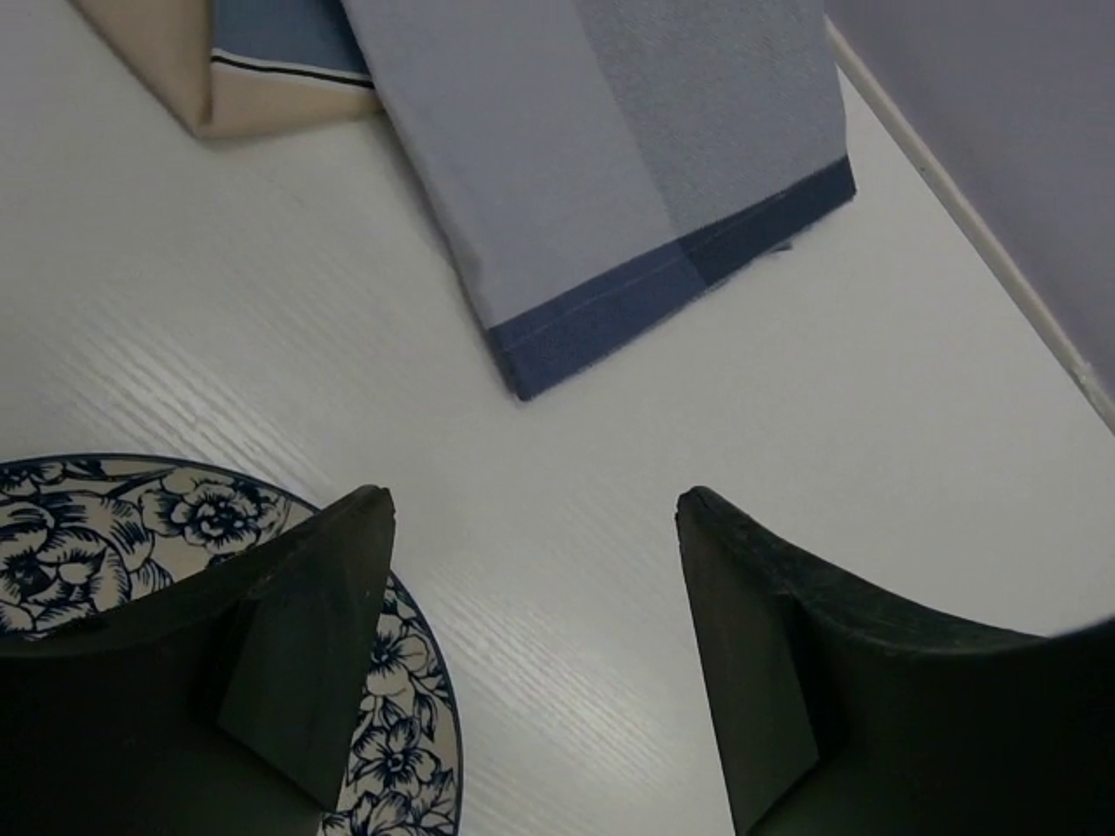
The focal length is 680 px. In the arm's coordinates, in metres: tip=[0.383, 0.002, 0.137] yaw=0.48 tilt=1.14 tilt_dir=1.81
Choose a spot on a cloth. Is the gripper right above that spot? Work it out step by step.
Cloth: pixel (614, 152)
Spot straight below the gripper: (398, 526)
Gap right in the image ≈ 0.089 m
Gap up in the image ≈ 0.170 m
Image right, in the arm's axes = (cos(yaw), sin(yaw)) = (cos(0.48), sin(0.48)) = (0.887, 0.462)
Image up, in the arm's axes = (-sin(yaw), cos(yaw)) = (-0.462, 0.887)
Move = gap right × image right + gap up × image up = 0.089 × (0.887, 0.462) + 0.170 × (-0.462, 0.887) = (0.000, 0.192) m
Goal = tip + move = (0.383, 0.002) + (0.000, 0.192) = (0.383, 0.194) m
Distance to move = √(0.000² + 0.192²) = 0.192 m
Lined up (within 0.02 m)? 0.192 ≥ 0.02, so no
